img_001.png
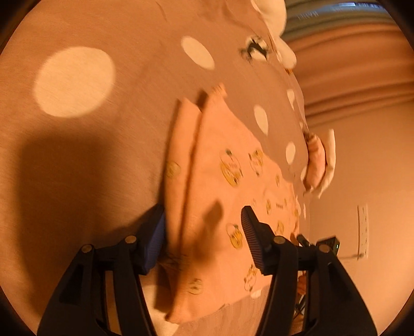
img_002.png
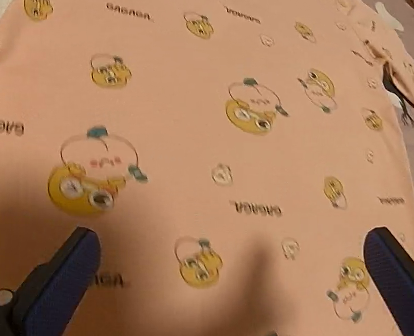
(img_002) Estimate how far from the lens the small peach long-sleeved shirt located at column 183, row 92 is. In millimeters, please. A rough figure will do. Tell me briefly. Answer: 186mm.
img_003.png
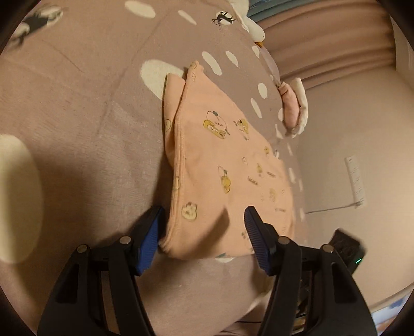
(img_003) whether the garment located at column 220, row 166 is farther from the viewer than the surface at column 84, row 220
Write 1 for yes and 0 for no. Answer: 1
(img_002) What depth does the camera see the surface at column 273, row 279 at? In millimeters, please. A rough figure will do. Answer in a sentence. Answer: Its depth is about 169mm.
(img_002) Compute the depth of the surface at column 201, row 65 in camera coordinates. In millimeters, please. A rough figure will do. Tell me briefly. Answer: About 201mm.
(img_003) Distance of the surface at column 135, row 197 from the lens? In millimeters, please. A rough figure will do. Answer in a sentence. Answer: I'd estimate 98mm.
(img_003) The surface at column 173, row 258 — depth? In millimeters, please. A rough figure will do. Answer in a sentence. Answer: It's roughly 104mm from the lens.
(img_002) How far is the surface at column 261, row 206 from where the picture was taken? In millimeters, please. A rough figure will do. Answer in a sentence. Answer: The depth is 183mm.
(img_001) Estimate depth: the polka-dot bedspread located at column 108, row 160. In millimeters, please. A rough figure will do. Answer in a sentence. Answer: Its depth is about 91mm.
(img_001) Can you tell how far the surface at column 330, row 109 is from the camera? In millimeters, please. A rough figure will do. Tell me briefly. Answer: 1090mm or so.
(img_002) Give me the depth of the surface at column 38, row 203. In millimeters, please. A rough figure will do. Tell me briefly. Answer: 129mm or so.
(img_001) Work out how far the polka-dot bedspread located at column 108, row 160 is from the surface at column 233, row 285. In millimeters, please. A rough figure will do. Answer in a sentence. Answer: It comes to 178mm.
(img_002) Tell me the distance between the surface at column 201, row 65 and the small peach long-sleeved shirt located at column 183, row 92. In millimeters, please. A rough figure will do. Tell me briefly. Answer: About 28mm apart.
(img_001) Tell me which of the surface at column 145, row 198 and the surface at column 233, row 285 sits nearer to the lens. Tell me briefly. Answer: The surface at column 145, row 198, I think.
